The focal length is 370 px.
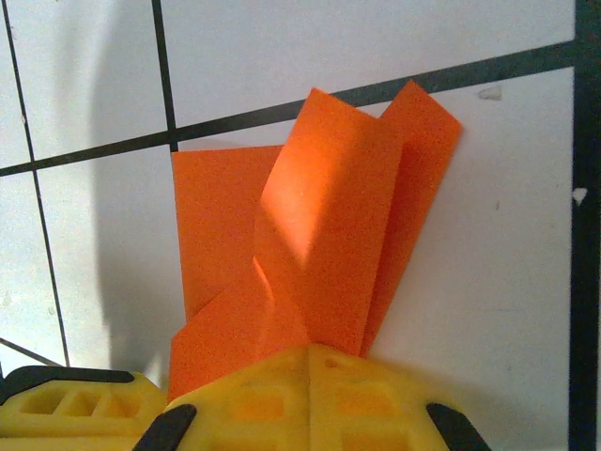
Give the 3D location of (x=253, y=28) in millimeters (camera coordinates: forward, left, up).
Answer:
(89, 11, 49)

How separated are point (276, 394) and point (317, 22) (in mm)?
77

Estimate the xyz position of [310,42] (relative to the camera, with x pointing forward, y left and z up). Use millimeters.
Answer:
(82, -2, 41)

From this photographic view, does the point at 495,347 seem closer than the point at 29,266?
Yes

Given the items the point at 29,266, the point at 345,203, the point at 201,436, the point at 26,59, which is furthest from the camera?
the point at 29,266

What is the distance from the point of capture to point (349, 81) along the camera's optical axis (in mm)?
78

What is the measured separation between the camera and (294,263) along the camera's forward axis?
0.285ft

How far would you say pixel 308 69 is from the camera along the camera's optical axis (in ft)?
0.272

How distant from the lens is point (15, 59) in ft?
0.525

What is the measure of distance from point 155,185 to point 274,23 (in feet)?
0.206

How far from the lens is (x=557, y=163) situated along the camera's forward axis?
0.060 meters

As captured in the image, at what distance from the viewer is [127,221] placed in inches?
5.20

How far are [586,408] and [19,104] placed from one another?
0.221m

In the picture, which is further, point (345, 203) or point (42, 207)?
point (42, 207)

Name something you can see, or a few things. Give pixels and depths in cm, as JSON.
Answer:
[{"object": "paper plane", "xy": [329, 235], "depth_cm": 8.2}]

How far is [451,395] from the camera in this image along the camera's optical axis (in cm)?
7.6

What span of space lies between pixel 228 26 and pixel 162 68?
2.8cm

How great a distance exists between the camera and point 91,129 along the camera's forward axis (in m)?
0.136
